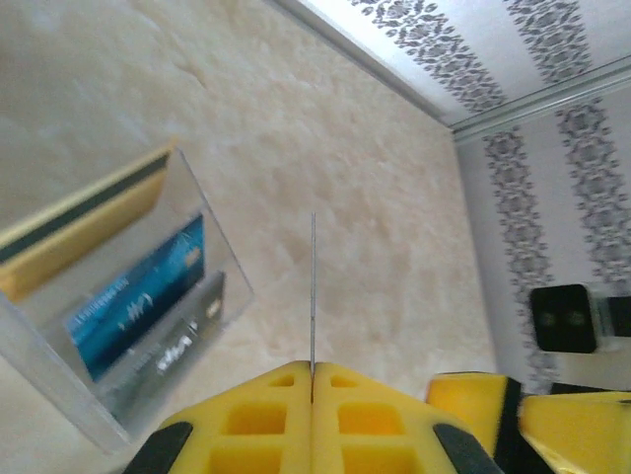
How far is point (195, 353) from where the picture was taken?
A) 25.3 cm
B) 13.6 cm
A)

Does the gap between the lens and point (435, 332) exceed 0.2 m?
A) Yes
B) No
A)

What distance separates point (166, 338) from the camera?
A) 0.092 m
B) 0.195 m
B)

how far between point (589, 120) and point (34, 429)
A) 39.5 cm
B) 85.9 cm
B)

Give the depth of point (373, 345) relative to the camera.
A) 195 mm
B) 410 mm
B)

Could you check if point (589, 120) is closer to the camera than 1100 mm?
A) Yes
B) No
A)

